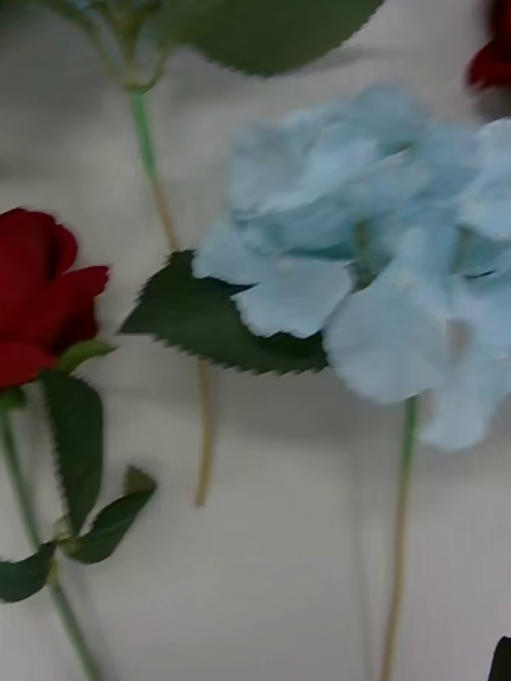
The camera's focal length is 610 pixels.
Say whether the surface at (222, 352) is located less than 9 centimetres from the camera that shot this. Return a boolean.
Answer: false
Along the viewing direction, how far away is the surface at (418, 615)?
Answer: Close to 29.0 centimetres.
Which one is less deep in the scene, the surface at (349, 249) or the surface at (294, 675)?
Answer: The surface at (349, 249), it seems.
